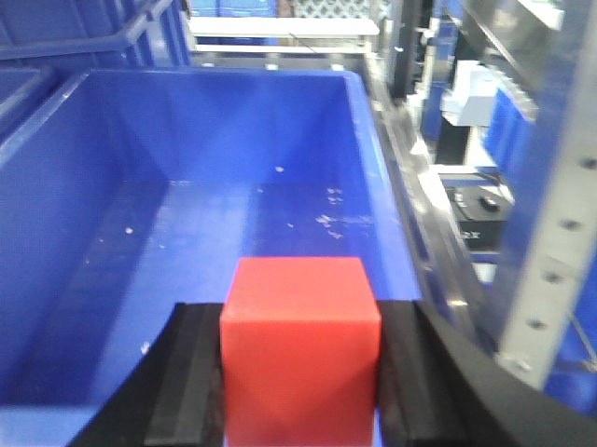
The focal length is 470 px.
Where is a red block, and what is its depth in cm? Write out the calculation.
Location: (300, 326)
Opposite edges: (220, 351), (380, 351)
Size in the image = 380 - 220 = 160 px
Actual size ~ 3.3 cm
Distance = focal length * actual size / size in the image = 470 * 3.3 / 160 = 9.7 cm
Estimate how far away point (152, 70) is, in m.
0.592
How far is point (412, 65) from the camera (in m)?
0.927
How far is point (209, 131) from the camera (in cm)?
63.4
